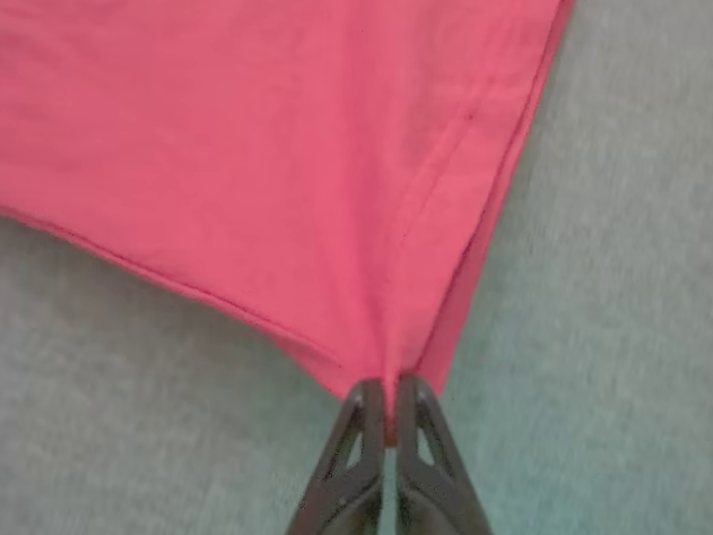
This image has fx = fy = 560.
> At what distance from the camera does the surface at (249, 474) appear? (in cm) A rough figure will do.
14 cm
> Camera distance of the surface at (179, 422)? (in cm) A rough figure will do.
14 cm
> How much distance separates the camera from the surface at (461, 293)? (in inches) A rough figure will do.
6 in
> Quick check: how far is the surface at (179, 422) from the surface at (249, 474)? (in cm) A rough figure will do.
2 cm
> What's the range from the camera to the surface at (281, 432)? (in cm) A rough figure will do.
14 cm
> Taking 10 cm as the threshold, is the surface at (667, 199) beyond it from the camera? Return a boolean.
True
